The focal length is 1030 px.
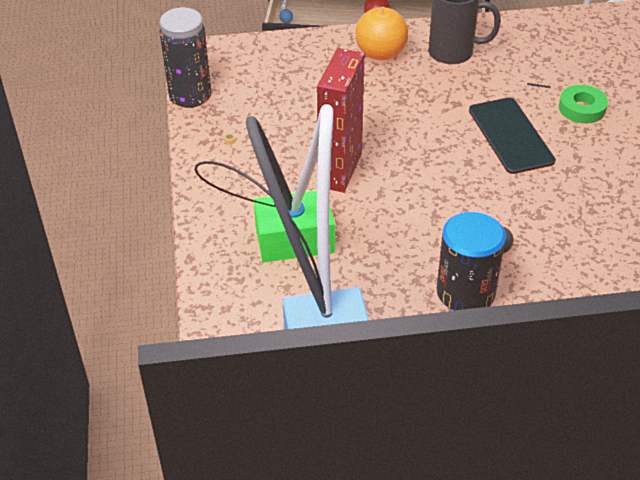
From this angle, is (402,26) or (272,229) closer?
(272,229)

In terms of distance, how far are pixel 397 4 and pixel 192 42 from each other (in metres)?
1.64

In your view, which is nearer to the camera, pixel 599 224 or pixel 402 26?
pixel 599 224

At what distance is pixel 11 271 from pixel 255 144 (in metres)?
0.75

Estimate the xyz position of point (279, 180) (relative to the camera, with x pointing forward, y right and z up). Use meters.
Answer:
(1.233, -0.049, 0.071)

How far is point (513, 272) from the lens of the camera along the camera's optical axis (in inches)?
51.43

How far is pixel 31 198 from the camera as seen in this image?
1843 mm

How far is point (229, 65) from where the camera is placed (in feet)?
5.30

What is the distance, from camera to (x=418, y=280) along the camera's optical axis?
1.30m

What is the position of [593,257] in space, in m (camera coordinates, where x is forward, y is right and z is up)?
(1.323, 0.352, -0.023)

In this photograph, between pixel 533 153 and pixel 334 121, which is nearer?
pixel 334 121

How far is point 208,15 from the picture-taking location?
10.870 feet

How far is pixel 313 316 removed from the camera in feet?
3.58

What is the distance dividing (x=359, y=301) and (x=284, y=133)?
46.2cm

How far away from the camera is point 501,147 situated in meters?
1.46

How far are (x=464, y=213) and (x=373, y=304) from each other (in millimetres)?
161

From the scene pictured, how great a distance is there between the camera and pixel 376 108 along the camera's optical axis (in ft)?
5.04
